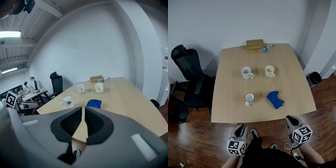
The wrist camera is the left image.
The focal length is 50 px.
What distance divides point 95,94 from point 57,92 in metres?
0.84

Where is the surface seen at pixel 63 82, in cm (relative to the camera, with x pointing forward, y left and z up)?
(143.6, 63.1, 4.3)

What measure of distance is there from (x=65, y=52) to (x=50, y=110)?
48.94 inches

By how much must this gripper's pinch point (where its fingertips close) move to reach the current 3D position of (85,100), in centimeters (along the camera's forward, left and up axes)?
(33.7, -1.7, -10.2)

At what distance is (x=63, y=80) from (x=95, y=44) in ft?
3.96

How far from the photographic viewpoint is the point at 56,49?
1111 millimetres

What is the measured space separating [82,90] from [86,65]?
0.65m

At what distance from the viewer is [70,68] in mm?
1170

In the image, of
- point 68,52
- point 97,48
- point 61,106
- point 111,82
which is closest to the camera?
point 61,106

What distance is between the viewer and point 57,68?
1317mm

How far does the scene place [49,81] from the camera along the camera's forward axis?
67.09 inches

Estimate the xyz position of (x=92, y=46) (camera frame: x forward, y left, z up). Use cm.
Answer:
(82.5, -16.4, 74.7)

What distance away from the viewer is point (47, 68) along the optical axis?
1.52 meters

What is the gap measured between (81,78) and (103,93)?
0.76m

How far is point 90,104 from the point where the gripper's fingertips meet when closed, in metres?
0.20

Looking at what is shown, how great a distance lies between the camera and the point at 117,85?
21.51 inches

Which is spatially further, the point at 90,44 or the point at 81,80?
the point at 81,80

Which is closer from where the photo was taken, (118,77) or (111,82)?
(111,82)

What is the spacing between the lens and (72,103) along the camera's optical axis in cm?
36.7

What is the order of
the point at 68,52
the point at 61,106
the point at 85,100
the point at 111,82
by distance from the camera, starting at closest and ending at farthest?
the point at 61,106 < the point at 85,100 < the point at 111,82 < the point at 68,52

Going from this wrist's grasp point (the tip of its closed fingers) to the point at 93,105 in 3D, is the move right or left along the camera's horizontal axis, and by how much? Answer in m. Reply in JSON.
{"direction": "right", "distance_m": 0.066}

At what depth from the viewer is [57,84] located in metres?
1.18

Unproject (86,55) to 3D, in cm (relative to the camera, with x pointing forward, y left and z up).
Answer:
(93.4, -5.7, 58.5)

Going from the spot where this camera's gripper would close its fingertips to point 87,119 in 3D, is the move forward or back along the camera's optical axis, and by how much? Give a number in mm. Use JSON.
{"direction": "back", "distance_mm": 19}

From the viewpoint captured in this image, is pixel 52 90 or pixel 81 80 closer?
pixel 81 80

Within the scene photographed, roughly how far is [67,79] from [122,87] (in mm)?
1234

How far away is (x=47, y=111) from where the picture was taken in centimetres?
36.6
